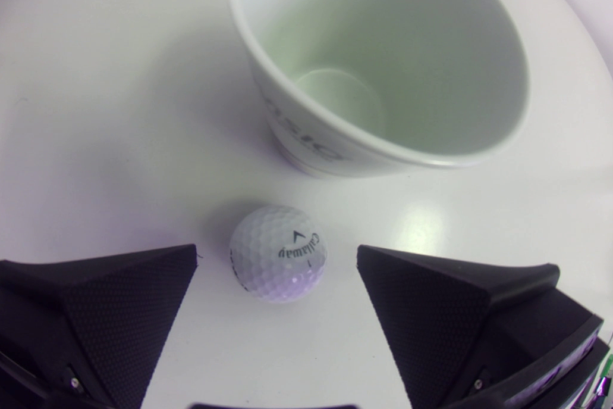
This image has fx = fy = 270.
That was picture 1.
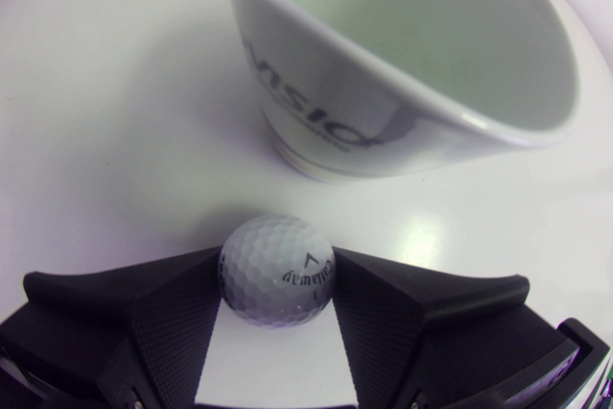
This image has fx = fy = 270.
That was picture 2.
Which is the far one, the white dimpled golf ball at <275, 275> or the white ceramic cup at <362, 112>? The white dimpled golf ball
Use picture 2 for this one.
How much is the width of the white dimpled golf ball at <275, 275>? About 4.9 centimetres
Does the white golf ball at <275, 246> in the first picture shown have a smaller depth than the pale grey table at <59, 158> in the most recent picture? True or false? True
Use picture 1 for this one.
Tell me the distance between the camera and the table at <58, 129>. About 14.2 centimetres
